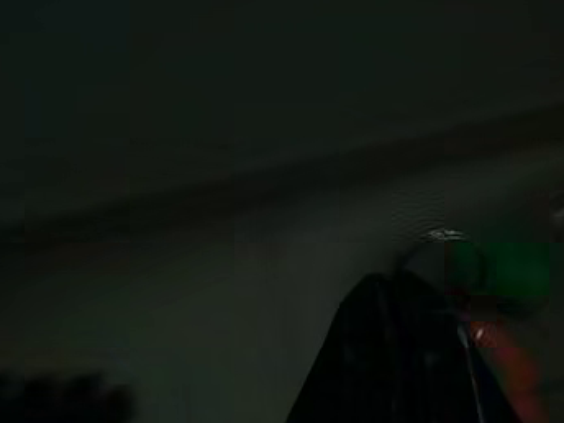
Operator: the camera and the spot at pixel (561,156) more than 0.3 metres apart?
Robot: yes
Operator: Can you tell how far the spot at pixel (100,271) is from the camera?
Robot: 0.779 metres
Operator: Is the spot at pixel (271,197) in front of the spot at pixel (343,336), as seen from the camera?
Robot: no
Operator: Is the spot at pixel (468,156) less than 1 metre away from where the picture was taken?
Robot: yes
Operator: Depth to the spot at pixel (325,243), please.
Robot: 0.749 metres
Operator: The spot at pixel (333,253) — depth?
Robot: 0.744 metres
